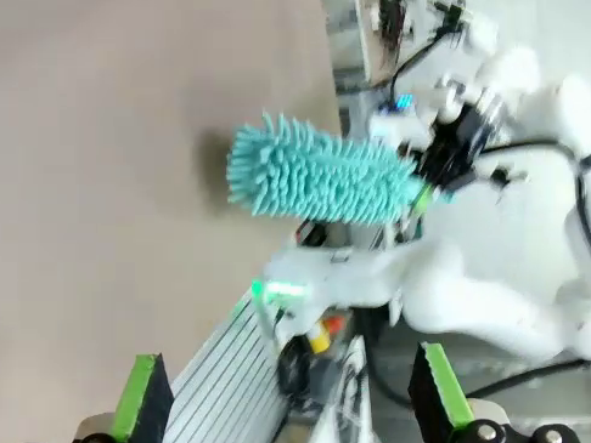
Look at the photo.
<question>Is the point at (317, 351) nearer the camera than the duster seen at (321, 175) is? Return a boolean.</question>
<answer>False</answer>
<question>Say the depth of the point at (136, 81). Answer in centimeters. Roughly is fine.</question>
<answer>Depth: 37 cm.</answer>
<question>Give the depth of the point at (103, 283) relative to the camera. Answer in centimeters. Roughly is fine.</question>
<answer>33 cm, roughly.</answer>
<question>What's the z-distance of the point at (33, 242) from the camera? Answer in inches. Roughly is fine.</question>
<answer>Estimated at 11 in.</answer>
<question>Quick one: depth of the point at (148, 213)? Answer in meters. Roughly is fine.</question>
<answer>0.38 m.</answer>
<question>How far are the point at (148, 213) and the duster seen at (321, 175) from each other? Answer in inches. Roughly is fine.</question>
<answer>I get 8 in.</answer>
